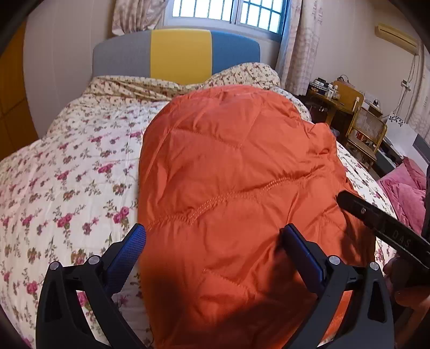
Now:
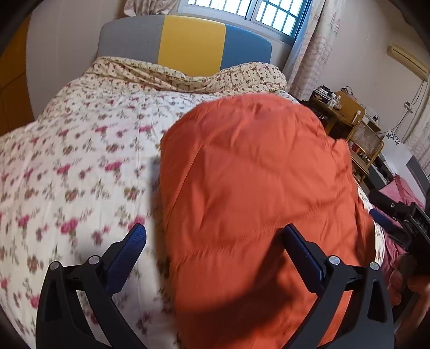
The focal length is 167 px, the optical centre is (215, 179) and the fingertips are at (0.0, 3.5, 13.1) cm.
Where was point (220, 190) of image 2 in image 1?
[180, 164]
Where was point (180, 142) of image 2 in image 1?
[153, 132]
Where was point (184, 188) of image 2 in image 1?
[152, 168]
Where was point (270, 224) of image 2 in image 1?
[227, 193]
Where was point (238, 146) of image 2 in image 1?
[200, 126]
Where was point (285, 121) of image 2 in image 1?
[249, 103]
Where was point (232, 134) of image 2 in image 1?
[195, 117]
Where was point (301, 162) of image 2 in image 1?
[265, 137]
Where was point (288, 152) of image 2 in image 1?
[249, 127]
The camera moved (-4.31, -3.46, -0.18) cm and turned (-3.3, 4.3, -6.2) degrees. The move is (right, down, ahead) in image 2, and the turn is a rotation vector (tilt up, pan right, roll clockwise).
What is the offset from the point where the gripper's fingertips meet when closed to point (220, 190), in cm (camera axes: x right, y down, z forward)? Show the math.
Same point in image 1: (180, 164)
Lens distortion: small
Corrected for the turn = (180, 164) rotated by (3.3, -4.3, 6.2) degrees = (169, 149)
Parallax in x = 169 - 220 = -51 px
Pixels from centre = 169 - 215 = -46 px
Depth = (focal length × move right - pixels from centre × move ahead) / parallax = (167 × (-4.31) - (-46) × (-0.18)) / (-51) = (-719.77 - 8.28) / (-51) = -728.05 / (-51) = 14.3 cm
Right of the camera = (x - centre x) × depth / focal length = (220 - 215) × 14.3 / 167 = 0.4 cm
Down from the camera = (y - centre y) × depth / focal length = (190 - 179) × 14.3 / 167 = 0.9 cm
Offset = (right, down, depth) - fingertips = (0.4, 0.9, 14.3) - (0.0, 3.5, 13.1) = (0.4, -2.6, 1.2) cm
Between the fingers? no
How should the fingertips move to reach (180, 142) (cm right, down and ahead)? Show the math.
Same point in image 1: (153, 132)
Lens distortion: too large to triangulate
Depth by eye ≈ 18.6 cm
Right of the camera ≈ -4.1 cm
Down from the camera ≈ -4.3 cm
Offset = (right, down, depth) - fingertips = (-4.1, -4.3, 18.6) - (0.0, 3.5, 13.1) = (-4.1, -7.8, 5.5) cm
Between the fingers? no
